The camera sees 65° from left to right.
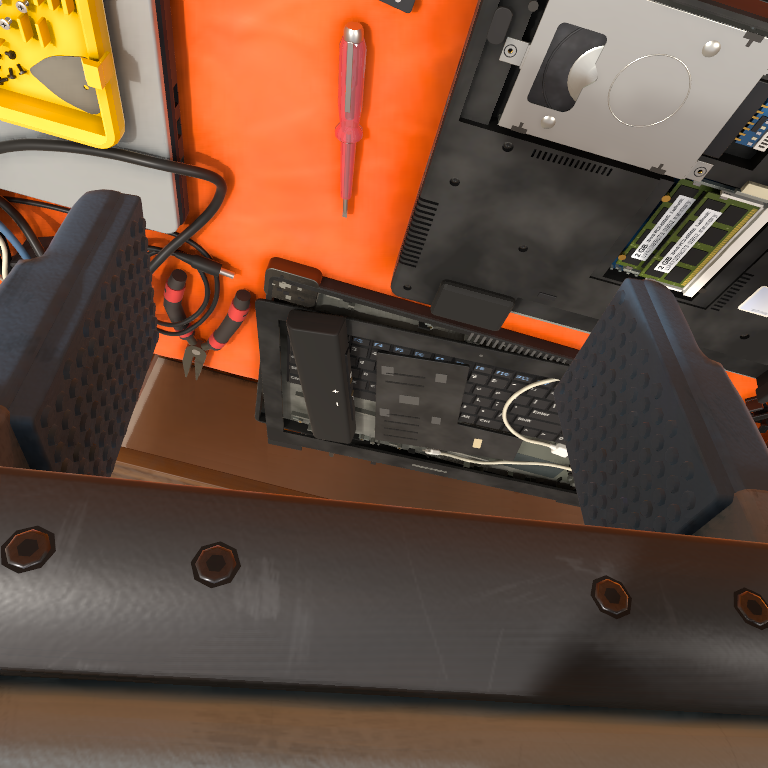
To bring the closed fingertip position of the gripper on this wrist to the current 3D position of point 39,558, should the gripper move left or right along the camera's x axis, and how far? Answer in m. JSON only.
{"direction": "left", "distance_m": 0.032}

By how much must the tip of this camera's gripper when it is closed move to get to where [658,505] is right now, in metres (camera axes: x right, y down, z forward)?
(0.048, 0.037, -0.028)

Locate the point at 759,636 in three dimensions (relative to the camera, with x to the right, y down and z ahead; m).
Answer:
(0.042, 0.028, 0.068)

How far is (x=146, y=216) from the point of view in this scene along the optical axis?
0.412 m

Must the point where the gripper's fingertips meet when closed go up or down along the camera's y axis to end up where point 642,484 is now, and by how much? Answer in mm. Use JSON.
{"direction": "down", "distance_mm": 34}

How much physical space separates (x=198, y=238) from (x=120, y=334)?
0.372 meters

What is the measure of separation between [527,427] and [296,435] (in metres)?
0.250

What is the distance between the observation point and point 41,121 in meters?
0.339

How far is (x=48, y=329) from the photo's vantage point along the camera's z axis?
85mm

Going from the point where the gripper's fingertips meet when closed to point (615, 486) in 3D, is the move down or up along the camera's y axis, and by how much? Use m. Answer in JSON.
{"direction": "down", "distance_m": 0.036}

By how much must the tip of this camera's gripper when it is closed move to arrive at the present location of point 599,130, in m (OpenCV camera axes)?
(0.108, -0.110, 0.170)

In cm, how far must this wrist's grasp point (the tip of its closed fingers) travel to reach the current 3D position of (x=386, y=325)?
35.1

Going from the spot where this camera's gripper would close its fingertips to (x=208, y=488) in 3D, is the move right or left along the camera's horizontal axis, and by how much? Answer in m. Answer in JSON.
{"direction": "left", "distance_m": 0.019}

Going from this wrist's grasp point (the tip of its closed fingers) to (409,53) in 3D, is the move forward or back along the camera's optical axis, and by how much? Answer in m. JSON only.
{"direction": "forward", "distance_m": 0.181}

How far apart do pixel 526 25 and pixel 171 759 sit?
0.301 metres

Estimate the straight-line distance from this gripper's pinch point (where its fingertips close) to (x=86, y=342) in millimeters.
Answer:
60

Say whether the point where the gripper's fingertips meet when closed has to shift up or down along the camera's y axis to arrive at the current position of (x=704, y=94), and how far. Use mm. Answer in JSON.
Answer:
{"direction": "up", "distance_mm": 117}

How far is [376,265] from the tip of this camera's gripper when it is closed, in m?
0.323

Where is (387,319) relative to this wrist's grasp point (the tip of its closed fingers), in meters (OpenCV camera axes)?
(0.004, -0.036, 0.362)

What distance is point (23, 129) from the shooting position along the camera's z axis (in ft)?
1.206
